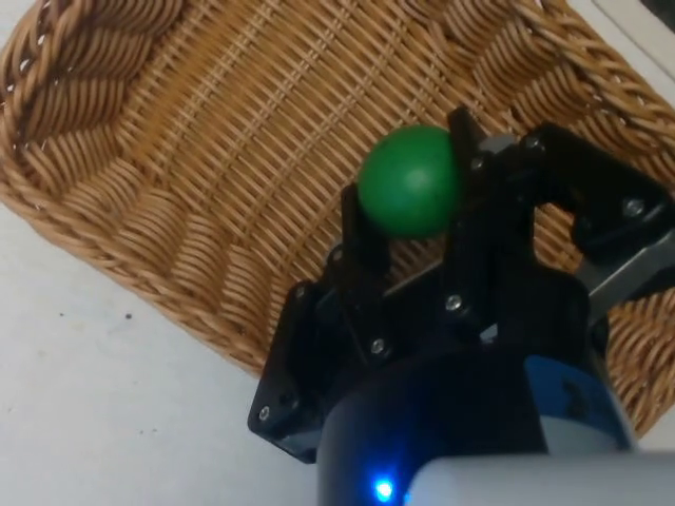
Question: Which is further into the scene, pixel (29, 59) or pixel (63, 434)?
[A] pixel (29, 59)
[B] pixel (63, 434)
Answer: B

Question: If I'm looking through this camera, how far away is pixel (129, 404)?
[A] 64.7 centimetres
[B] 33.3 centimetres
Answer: B

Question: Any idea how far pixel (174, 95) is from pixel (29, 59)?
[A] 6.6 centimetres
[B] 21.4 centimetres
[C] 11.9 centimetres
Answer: A

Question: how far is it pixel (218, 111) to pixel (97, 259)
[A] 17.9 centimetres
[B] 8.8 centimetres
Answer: B

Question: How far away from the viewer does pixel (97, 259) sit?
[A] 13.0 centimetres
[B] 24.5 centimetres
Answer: B

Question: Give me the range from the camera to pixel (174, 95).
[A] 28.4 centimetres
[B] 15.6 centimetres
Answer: A

